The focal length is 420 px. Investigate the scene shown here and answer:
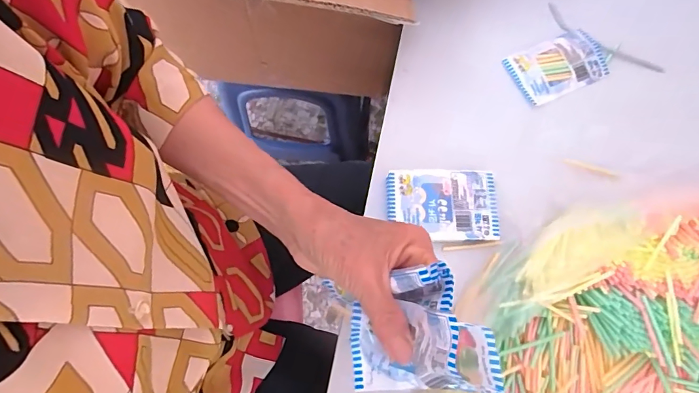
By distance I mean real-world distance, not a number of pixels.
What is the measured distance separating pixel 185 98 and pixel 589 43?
0.44 meters

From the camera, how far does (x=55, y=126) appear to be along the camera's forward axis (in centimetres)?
20.9

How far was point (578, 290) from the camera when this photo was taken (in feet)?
1.20

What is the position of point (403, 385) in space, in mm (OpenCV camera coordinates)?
(34, 118, 262)

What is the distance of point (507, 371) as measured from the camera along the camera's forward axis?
0.36 metres

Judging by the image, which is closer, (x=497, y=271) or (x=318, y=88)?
(x=497, y=271)

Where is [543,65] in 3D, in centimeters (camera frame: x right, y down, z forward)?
(21.7, -14.7, 46.9)

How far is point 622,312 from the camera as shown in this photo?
0.36 metres

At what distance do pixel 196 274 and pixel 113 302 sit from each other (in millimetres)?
78

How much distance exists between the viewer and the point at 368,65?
0.61 meters

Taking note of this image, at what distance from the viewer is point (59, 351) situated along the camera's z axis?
20.3 centimetres

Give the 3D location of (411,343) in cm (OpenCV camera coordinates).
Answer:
(3.8, 9.0, 25.6)

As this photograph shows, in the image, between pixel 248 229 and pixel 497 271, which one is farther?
pixel 248 229

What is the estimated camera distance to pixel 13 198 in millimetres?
194

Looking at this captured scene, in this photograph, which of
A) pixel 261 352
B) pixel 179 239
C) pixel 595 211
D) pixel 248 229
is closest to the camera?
pixel 179 239

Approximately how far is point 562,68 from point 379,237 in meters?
0.33

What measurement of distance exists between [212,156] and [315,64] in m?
0.36

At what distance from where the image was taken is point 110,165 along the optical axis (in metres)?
0.24

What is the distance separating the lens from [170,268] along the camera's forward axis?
0.29 meters

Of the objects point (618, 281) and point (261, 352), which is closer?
point (618, 281)

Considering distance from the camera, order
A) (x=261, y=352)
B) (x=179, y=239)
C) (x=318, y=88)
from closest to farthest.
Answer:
1. (x=179, y=239)
2. (x=261, y=352)
3. (x=318, y=88)

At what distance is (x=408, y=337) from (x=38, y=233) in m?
0.20

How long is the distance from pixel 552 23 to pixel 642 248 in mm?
274
